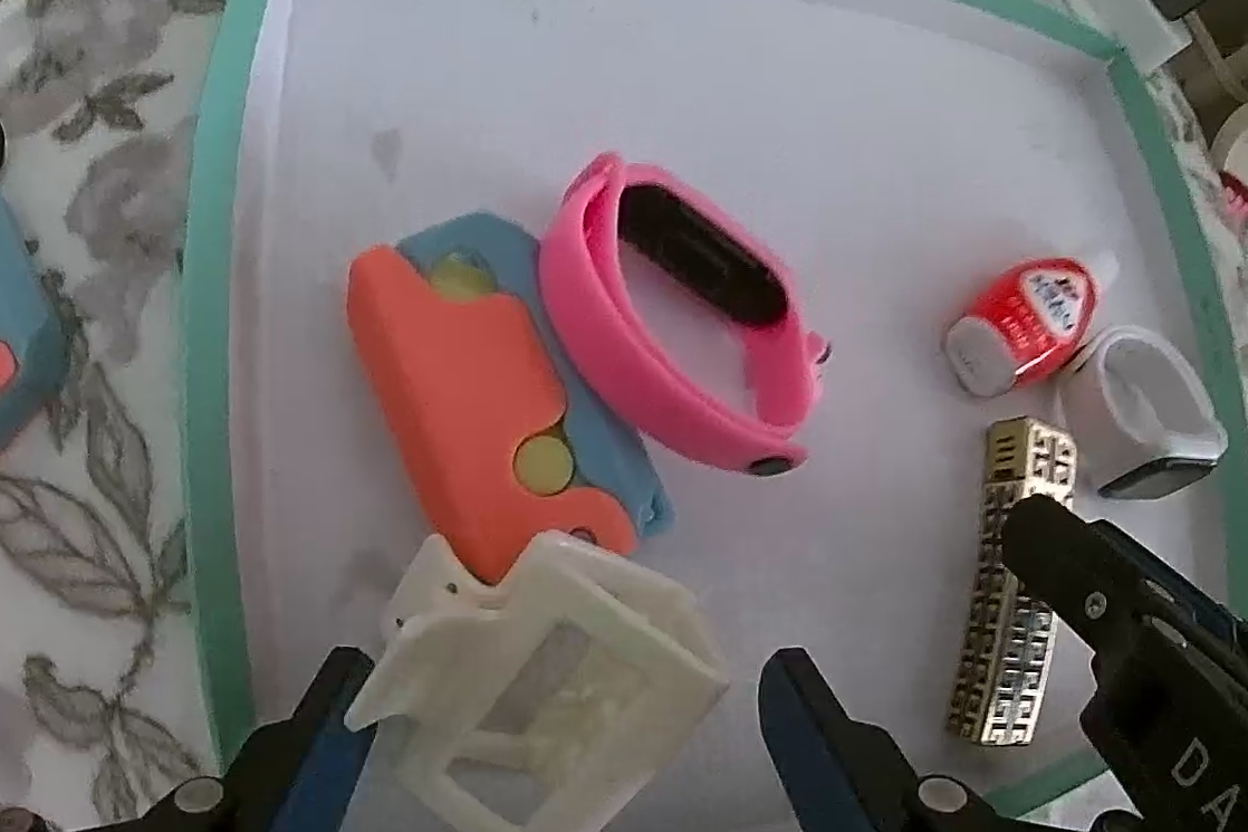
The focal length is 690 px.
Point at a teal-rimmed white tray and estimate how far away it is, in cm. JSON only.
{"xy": [210, 340], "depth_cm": 10.9}
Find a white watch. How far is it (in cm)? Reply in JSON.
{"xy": [1146, 409], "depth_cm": 16.1}
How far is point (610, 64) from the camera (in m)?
0.15
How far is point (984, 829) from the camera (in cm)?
6.3
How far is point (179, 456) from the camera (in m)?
0.13
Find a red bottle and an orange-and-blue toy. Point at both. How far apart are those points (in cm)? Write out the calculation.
Red bottle: at (1020, 324), depth ≈ 13.2 cm
Orange-and-blue toy: at (479, 409), depth ≈ 11.4 cm
Offset in the image plane ≈ 12.4 cm
Depth offset = 13.2 - 11.4 = 1.8 cm
Straight-line distance = √(offset in the image plane² + depth offset²) = √(12.4² + 1.8²) = 12.5 cm
